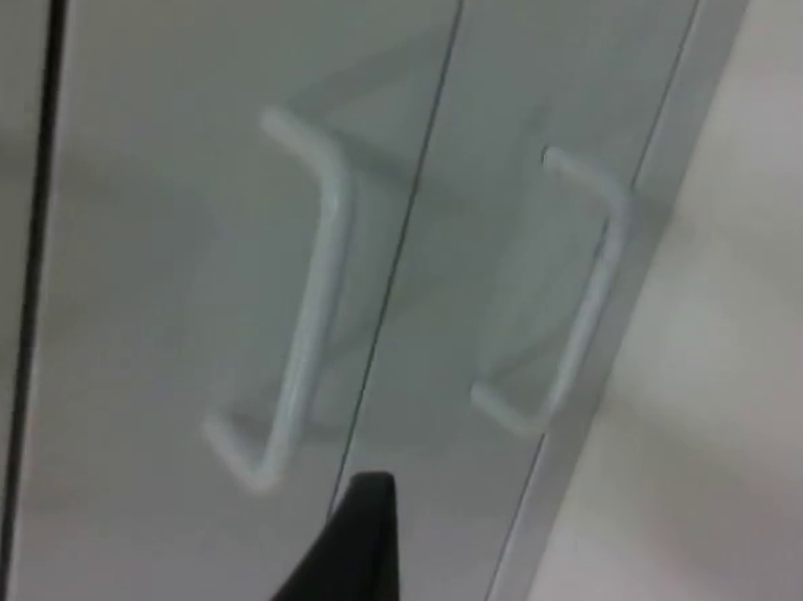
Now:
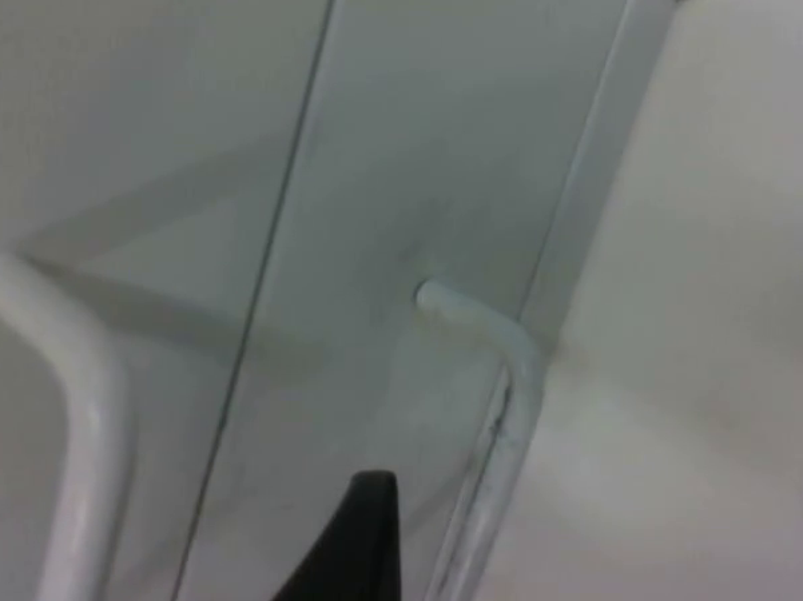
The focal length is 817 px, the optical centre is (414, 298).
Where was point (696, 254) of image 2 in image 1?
[786, 132]
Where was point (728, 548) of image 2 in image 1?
[798, 374]
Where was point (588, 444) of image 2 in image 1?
[689, 295]
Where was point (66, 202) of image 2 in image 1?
[297, 84]
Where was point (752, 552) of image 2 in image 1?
out of view
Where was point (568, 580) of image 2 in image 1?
[668, 405]
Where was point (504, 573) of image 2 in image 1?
[617, 402]
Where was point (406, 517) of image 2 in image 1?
[534, 344]
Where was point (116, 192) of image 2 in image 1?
[327, 79]
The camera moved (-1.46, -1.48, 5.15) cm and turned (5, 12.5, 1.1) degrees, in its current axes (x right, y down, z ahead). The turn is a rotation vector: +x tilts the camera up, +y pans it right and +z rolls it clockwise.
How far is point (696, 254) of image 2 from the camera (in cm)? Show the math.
Match in image 1: (786, 132)
Lens distortion: small
With the camera's turn undone = (786, 132) rotated by (-5, -12.5, -1.1) degrees = (582, 209)
Disparity in x = 582 - 696 = -114 px
Pixels from centre = 582 - 414 = 168 px
Depth = (focal length * move right - pixels from centre * move ahead) / disparity = (817 * (-1.46) - 168 * 5.15) / (-114) = (-1192.82 - 865.2) / (-114) = -2058.02 / (-114) = 18.1 cm
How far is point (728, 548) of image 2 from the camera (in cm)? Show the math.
Match in image 1: (798, 374)
Lens distortion: small
With the camera's turn undone = (798, 374) rotated by (-5, -12.5, -1.1) degrees = (603, 433)
Disparity in x = 603 - 728 = -125 px
Pixels from centre = 603 - 414 = 189 px
Depth = (focal length * move right - pixels from centre * move ahead) / disparity = (817 * (-1.46) - 189 * 5.15) / (-125) = (-1192.82 - 973.35) / (-125) = -2166.17 / (-125) = 17.3 cm
